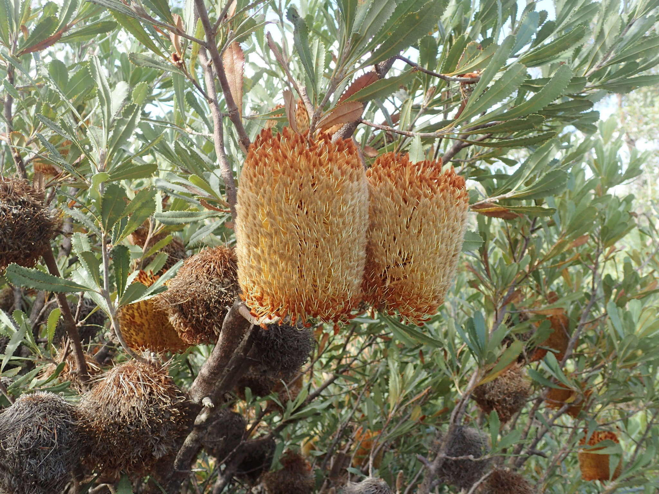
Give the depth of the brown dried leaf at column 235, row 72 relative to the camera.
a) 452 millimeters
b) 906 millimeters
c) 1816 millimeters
a) 452 millimeters

